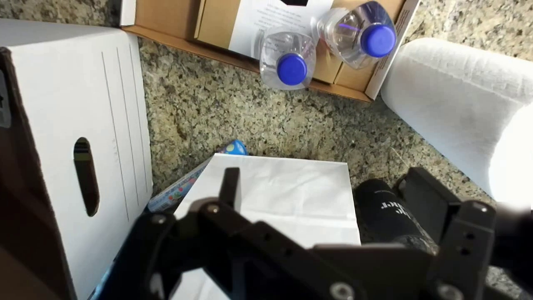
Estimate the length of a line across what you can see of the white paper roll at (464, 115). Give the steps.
True size ~ 14.0 cm
Endpoints: (453, 163), (481, 50)
Size in the image = sqrt((481 - 453)**2 + (163 - 50)**2) = 116 px
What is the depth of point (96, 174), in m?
0.382
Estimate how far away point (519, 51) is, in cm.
50.3
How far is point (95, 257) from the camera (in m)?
0.391
